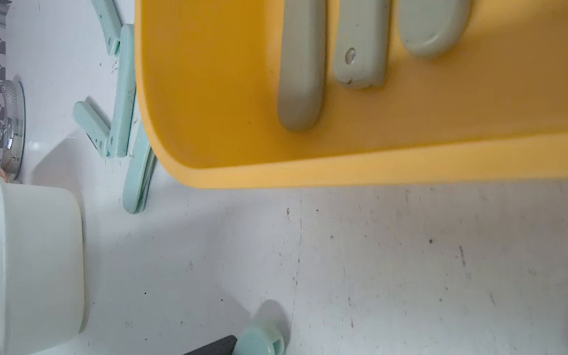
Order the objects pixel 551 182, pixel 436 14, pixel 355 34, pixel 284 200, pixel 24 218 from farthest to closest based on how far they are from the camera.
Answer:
pixel 24 218 → pixel 284 200 → pixel 355 34 → pixel 436 14 → pixel 551 182

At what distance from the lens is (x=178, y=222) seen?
0.777ft

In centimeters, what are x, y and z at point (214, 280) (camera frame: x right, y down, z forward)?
(-3.7, 5.1, 20.7)

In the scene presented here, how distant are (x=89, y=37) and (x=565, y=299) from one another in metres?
0.408

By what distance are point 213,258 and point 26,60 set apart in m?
0.497

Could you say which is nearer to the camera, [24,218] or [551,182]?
[551,182]

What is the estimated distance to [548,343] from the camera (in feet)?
0.341

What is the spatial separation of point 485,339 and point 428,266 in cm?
2.5

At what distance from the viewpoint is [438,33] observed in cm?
12.5

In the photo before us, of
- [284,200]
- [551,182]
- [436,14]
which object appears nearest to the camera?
[551,182]

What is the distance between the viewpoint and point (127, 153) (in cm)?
30.2

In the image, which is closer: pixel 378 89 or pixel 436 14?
pixel 436 14

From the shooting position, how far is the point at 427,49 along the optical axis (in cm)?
12.8

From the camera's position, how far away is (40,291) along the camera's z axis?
338mm

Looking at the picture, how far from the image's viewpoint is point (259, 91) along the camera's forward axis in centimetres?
18.5

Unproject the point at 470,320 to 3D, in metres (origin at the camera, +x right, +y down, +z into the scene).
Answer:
(0.057, 0.041, 0.119)

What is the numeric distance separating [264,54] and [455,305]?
0.433 feet

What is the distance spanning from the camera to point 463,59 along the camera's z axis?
0.126 m

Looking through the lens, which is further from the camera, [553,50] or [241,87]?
[241,87]

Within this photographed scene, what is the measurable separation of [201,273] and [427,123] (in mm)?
142

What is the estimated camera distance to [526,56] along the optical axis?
11.3 centimetres

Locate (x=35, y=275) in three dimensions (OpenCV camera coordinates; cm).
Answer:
(-21.7, 8.0, 33.8)

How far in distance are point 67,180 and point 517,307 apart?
39.4 cm
